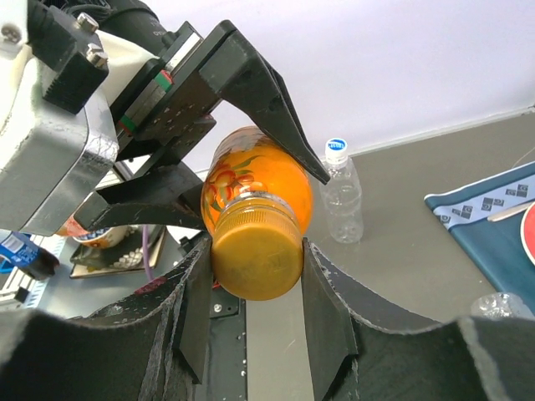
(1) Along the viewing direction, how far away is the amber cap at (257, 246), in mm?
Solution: 131 millimeters.
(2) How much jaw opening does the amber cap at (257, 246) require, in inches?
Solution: 1.4 inches.
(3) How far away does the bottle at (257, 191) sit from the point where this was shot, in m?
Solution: 0.154 meters.
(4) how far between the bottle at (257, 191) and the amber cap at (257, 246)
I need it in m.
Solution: 0.032 meters.
